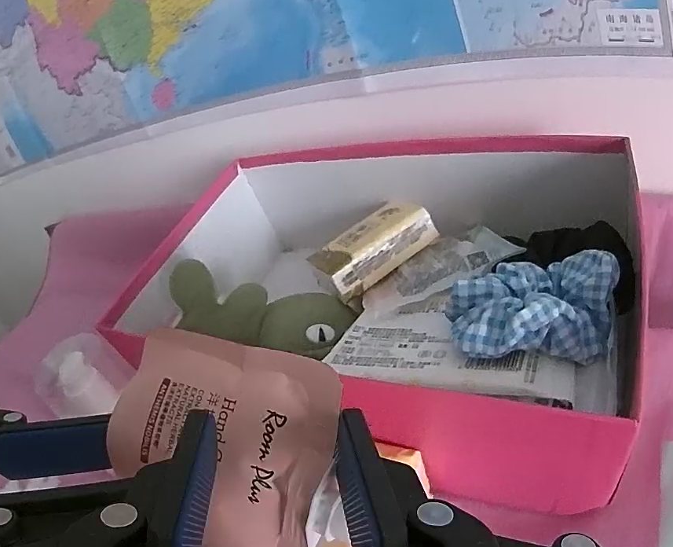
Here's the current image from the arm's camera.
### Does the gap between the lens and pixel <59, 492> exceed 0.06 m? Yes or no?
yes

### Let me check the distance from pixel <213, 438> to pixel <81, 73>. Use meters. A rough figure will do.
~0.47 m

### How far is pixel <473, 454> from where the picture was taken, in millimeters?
~176 mm

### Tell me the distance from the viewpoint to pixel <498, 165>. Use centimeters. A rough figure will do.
~28 cm

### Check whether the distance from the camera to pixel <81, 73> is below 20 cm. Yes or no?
no

